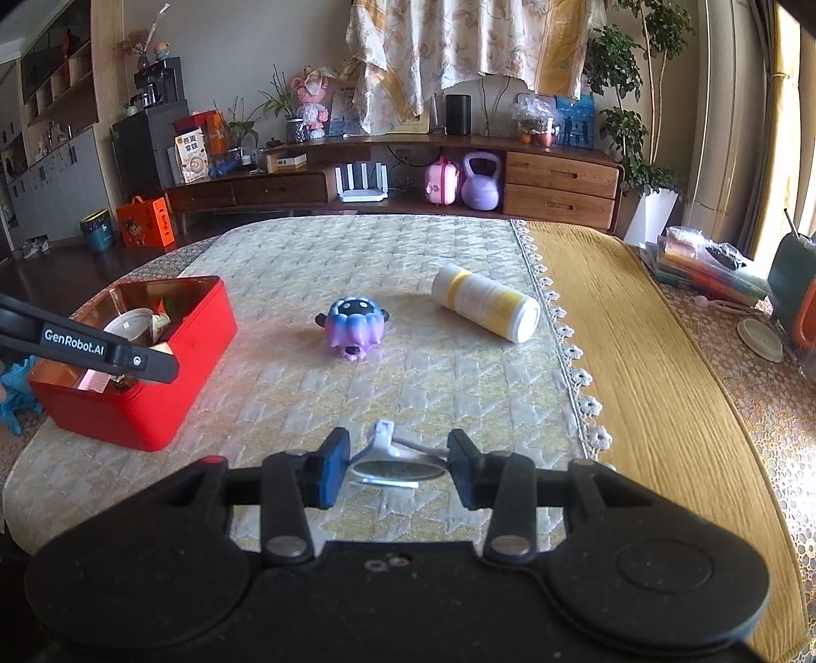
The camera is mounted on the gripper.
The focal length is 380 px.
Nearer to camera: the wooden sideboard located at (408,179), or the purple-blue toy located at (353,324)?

purple-blue toy

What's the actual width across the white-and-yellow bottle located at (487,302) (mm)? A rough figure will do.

45

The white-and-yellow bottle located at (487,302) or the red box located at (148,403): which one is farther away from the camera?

white-and-yellow bottle

